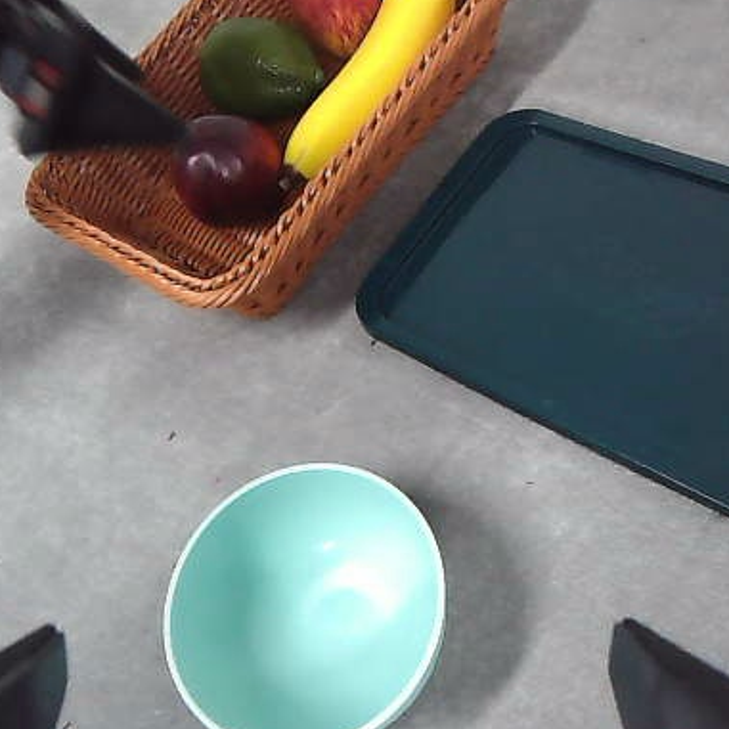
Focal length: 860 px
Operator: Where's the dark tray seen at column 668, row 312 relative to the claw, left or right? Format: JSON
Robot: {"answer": "right"}
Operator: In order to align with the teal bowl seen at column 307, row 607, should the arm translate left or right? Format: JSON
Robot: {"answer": "left"}
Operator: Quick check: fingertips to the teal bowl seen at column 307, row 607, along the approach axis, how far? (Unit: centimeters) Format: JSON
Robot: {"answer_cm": 24.2}
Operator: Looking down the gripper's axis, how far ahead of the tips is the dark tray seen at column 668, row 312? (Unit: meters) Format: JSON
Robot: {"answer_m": 0.298}
